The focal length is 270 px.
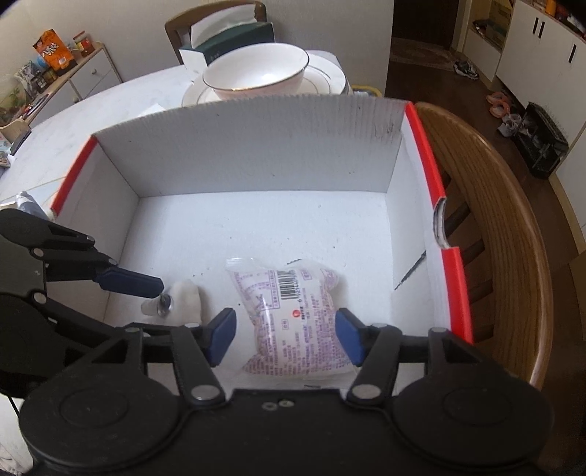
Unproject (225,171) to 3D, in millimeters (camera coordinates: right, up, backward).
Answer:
(-57, 74, -244)

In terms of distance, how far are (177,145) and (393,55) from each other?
2.39 metres

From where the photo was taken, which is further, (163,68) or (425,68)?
(425,68)

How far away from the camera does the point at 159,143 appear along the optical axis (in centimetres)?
21.2

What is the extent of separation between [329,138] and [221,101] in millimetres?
88

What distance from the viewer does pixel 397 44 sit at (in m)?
1.85

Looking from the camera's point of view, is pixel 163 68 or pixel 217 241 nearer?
pixel 217 241

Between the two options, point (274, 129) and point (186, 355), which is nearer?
point (186, 355)

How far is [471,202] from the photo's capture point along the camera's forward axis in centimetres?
27.4

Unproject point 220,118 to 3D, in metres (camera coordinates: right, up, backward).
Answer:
(-0.051, 0.103, -0.190)

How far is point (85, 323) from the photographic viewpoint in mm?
101

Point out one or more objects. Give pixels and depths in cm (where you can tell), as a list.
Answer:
- wooden chair (494, 219): 23.7 cm
- white gold-rimmed bowl (256, 69): 27.0 cm
- clear snack packet (293, 311)
- box (256, 147): 21.6 cm

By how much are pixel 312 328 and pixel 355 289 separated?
0.07m

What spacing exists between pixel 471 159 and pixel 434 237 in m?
0.22

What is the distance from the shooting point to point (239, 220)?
0.26 meters

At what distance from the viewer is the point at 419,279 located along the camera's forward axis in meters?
0.15

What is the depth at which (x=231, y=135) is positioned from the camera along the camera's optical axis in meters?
0.20

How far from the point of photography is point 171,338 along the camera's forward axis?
84mm
